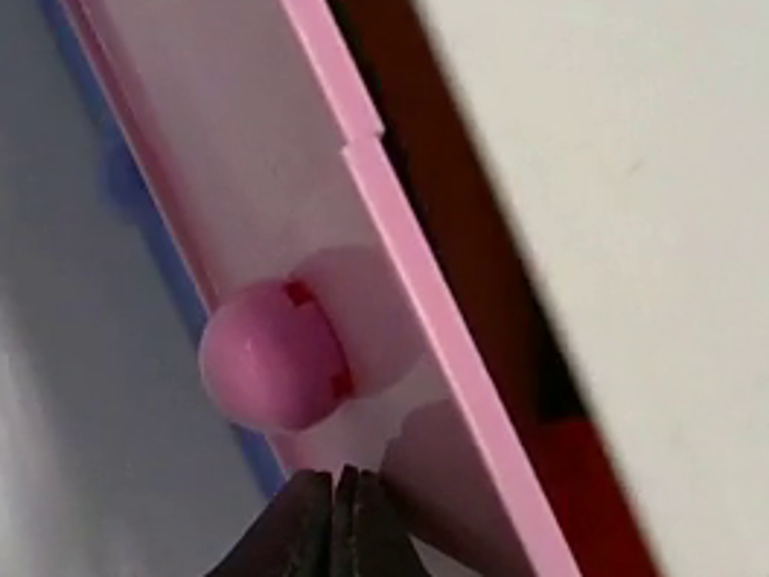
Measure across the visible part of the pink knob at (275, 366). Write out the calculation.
Real span: about 1.8 cm
Edges: (239, 293), (305, 426)
Span in the image = sqrt((305 - 239)^2 + (426 - 293)^2) = 148 px
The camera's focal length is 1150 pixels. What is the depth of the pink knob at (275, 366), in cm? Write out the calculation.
Depth = focal length * real span / span in the image = 1150 * 1.8 / 148 = 14.0 cm
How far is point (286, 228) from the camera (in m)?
0.13
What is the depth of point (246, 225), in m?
0.15
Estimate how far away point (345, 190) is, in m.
0.11
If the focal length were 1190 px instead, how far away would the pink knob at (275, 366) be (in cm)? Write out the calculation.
Depth = focal length * real span / span in the image = 1190 * 1.8 / 148 = 14.5 cm
